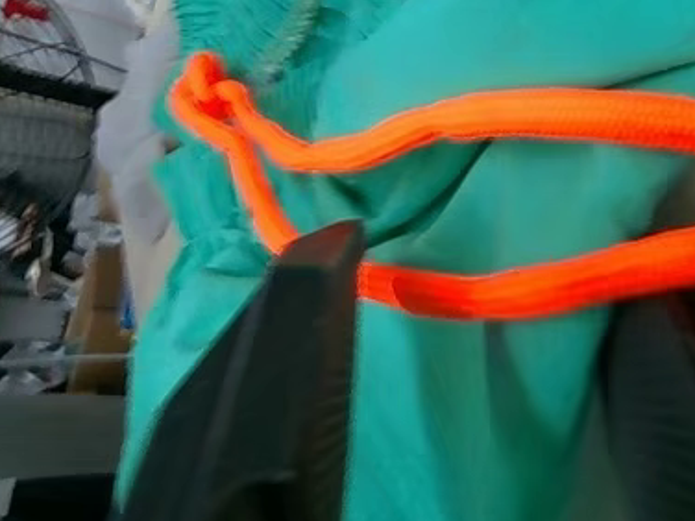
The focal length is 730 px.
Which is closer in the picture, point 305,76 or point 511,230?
point 511,230

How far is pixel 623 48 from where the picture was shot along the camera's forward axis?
74 mm

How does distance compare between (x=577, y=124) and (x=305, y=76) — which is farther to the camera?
(x=305, y=76)

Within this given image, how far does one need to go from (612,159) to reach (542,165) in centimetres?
1.1

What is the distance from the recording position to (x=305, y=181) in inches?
5.16

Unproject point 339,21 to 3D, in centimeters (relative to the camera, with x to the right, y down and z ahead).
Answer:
(-0.2, -5.2, 15.5)

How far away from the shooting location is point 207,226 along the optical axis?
0.199m

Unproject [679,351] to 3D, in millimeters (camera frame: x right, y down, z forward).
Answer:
(30, 8, 63)

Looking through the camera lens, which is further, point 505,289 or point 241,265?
point 241,265

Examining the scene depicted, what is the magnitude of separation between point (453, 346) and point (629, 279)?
29 mm

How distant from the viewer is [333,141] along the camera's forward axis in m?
0.121

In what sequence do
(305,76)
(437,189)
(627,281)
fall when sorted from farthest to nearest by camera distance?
(305,76), (437,189), (627,281)

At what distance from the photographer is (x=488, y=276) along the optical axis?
0.088 metres

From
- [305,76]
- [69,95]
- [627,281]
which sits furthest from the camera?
[69,95]

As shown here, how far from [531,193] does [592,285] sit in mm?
17

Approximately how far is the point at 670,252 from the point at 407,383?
0.043 meters

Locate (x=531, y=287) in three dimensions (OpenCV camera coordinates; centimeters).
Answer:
(2.1, 0.3, 8.0)

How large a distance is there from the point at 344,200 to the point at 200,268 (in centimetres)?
8.5

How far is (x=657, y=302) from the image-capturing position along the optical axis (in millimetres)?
69

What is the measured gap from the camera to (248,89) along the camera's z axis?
184 mm

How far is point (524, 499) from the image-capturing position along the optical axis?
8.9 cm

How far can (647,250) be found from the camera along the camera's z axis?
0.231 ft
